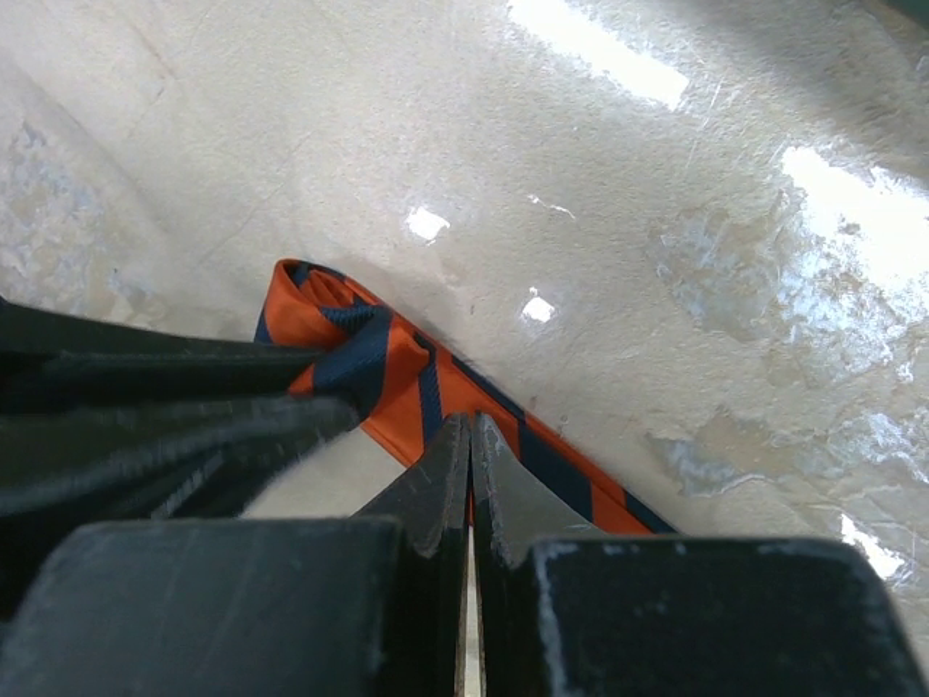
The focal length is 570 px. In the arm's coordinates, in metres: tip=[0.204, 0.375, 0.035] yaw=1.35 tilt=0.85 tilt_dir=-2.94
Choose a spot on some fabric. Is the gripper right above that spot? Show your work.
Fabric: pixel (404, 381)
Going straight down, the gripper lands at: (501, 410)
Offset right in the picture: about -0.026 m
Offset up in the picture: about 0.009 m
Picture right, in the arm's axes = (cos(yaw), sin(yaw)) = (cos(1.35), sin(1.35)) = (0.219, 0.976)
Picture up, in the arm's axes = (-sin(yaw), cos(yaw)) = (-0.976, 0.219)
Move = offset right * picture right + offset up * picture up = -0.026 * (0.219, 0.976) + 0.009 * (-0.976, 0.219) = (-0.014, -0.023) m
Goal = tip + move = (0.204, 0.375) + (-0.014, -0.023) = (0.190, 0.352) m
Distance to move = sqrt((-0.014)^2 + (-0.023)^2) = 0.027 m
Lined up (within 0.02 m)? 0.027 >= 0.02, so no
